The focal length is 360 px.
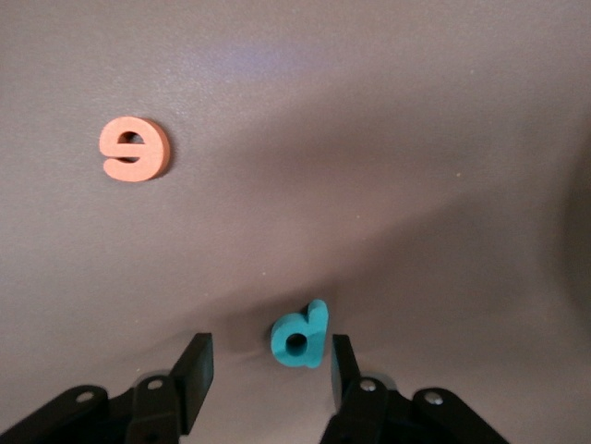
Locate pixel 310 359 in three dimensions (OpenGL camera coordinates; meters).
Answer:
(0.006, -0.063, -0.166)

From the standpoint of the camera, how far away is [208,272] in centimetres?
16.5

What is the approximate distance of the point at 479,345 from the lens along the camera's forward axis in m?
0.176

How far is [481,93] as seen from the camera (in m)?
0.146

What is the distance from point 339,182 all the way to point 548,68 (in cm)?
9.6

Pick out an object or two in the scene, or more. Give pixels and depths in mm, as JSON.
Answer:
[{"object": "orange letter", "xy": [136, 150], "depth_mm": 144}]

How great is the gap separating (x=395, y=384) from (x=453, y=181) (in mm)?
104

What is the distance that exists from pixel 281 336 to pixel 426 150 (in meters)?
0.104

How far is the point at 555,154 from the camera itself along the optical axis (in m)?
0.152

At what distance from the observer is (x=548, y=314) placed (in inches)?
6.75

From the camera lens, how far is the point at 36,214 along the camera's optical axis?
15.8 cm

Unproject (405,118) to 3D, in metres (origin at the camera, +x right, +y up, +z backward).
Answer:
(0.045, 0.044, -0.149)

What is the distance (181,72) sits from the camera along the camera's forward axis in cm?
14.4

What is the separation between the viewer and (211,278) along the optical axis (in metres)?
0.166

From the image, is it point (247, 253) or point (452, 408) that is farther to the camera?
point (247, 253)

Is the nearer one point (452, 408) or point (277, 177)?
point (452, 408)

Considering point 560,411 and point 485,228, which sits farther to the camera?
point 560,411

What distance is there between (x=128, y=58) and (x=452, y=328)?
188 millimetres
